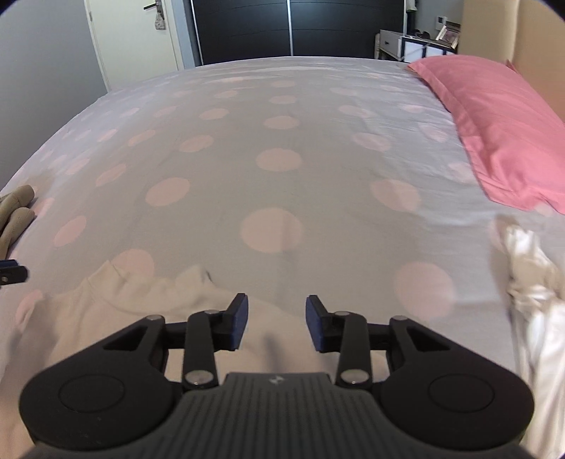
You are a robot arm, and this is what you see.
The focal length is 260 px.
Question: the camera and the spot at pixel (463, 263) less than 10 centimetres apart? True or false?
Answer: False.

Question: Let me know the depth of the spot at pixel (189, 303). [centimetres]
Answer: The camera is 25.0 centimetres from the spot at pixel (189, 303).

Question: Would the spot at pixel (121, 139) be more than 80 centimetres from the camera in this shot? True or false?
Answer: False.

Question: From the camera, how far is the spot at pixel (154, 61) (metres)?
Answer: The depth is 1.733 metres.

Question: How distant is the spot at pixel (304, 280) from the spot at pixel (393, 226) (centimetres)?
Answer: They're about 13.3 centimetres apart.

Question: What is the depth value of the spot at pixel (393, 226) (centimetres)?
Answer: The spot at pixel (393, 226) sits about 30.3 centimetres away.

